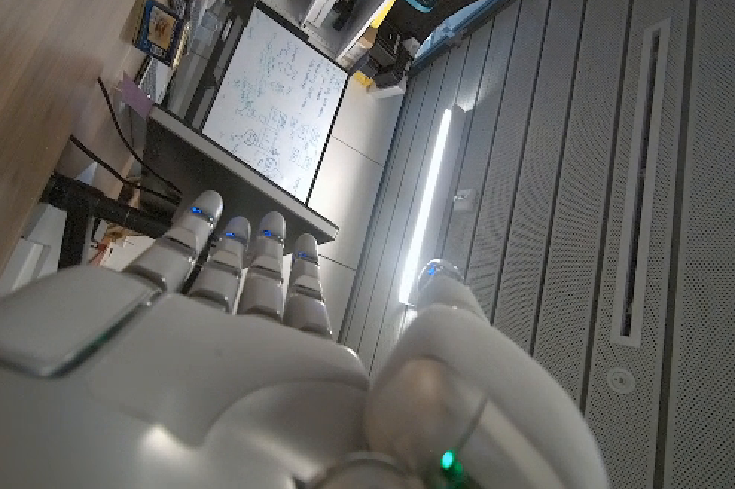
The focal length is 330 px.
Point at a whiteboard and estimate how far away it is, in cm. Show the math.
Position in the image: (271, 113)
Endpoints: (223, 82), (330, 126)
Span in the image = sqrt((330 - 223)^2 + (126 - 82)^2) = 116 px
Actual span: about 73.0 cm
Depth = focal length * actual span / span in the image = 330 * 73.0 / 116 = 207.7 cm
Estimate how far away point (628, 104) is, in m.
1.332
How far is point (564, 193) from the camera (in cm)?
142.8
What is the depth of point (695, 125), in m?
1.123
